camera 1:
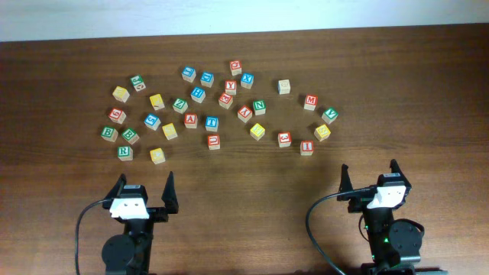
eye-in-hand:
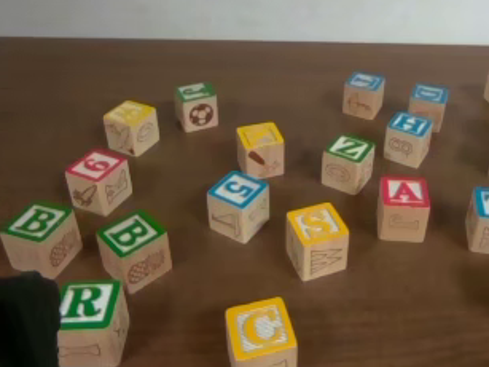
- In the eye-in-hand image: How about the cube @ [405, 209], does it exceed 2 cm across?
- Yes
